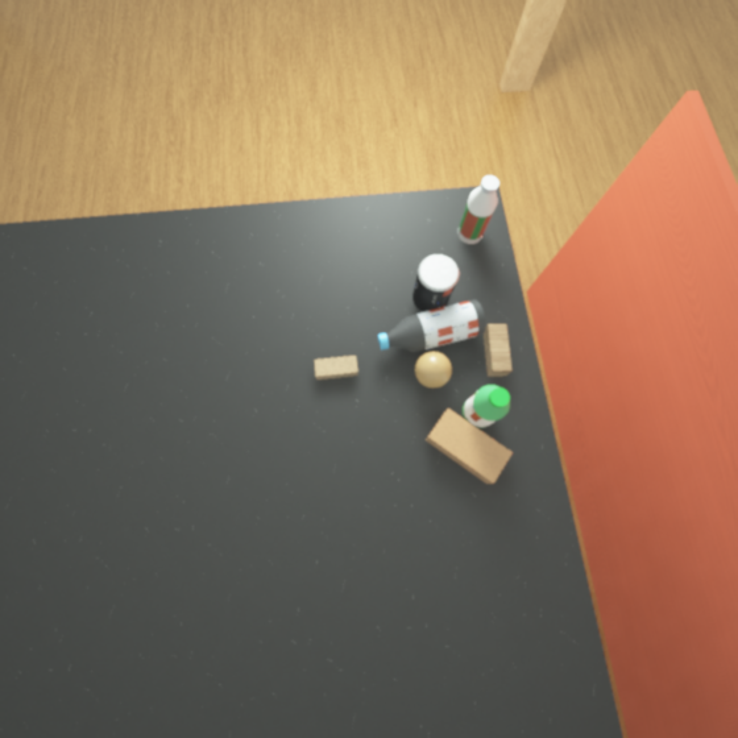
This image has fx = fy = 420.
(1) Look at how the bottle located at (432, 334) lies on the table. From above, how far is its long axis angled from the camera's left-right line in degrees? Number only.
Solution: 15
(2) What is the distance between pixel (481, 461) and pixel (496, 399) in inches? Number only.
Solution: 5.1
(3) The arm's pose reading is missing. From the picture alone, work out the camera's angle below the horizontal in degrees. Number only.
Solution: 74
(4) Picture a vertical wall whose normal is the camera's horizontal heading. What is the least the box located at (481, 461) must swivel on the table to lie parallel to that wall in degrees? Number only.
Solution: 36
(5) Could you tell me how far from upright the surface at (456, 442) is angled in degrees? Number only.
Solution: 90
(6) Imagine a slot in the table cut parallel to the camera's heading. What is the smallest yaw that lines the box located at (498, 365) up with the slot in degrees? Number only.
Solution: 3
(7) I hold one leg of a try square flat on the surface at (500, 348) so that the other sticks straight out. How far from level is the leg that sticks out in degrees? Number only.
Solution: 90
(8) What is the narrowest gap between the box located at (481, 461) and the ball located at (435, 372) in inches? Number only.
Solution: 1.8
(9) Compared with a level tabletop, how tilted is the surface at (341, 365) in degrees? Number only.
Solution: 1
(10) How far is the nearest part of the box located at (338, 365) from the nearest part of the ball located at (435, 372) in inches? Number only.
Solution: 4.3
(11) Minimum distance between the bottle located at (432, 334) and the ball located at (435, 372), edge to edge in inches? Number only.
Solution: 0.4
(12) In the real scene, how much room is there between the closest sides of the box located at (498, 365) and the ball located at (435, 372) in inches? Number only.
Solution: 3.1
